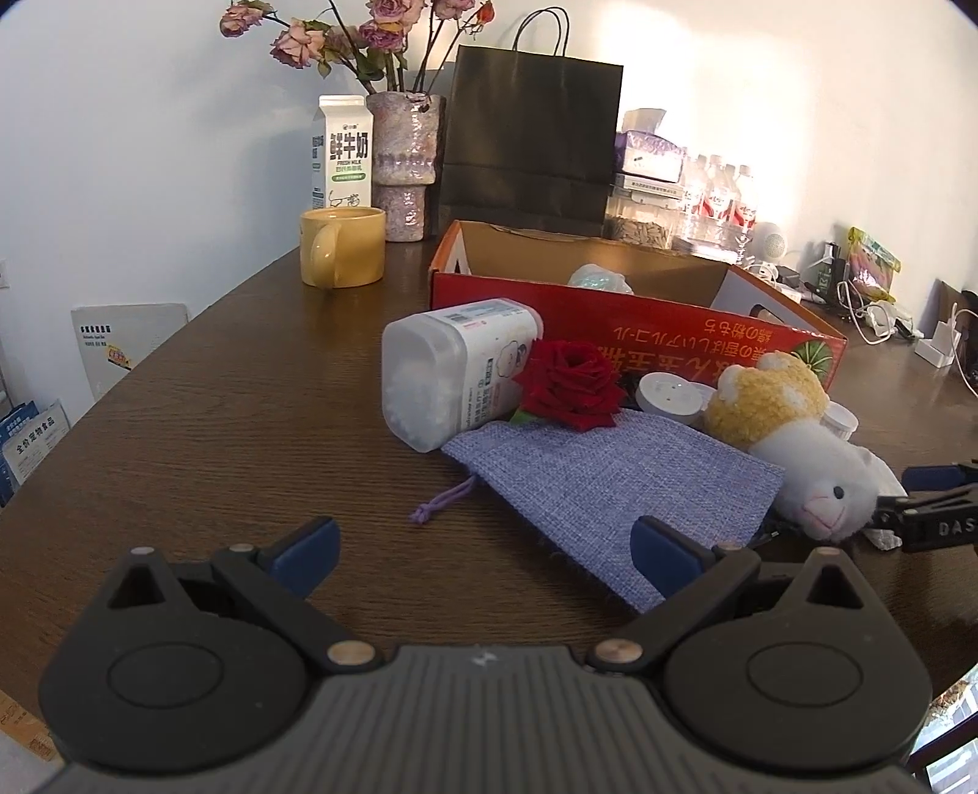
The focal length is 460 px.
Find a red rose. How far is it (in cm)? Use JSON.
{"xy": [568, 384], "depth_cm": 21.8}
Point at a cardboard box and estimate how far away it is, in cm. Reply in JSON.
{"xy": [694, 318], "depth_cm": 27.2}
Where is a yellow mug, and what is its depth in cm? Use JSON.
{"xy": [341, 240], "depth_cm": 41.7}
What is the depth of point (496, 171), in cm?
61.2
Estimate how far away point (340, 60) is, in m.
0.48
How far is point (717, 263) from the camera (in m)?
0.47
